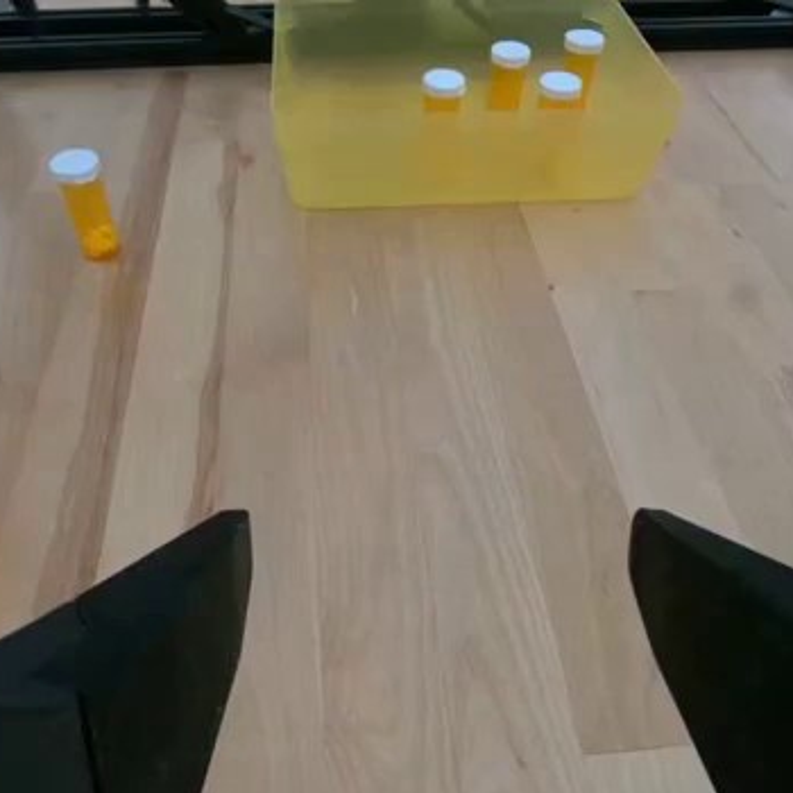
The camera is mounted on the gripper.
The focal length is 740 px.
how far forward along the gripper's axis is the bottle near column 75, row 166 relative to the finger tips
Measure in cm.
About 32.7 centimetres, forward only.

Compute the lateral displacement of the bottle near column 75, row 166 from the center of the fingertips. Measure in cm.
17.3 centimetres left.

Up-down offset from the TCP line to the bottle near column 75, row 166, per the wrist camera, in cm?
Jog 3.9 centimetres up.

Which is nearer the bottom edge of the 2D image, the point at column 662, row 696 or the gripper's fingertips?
The point at column 662, row 696 is closer to the bottom edge than the gripper's fingertips.

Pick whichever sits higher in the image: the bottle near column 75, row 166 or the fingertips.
In the image, the bottle near column 75, row 166 appears higher than the fingertips.

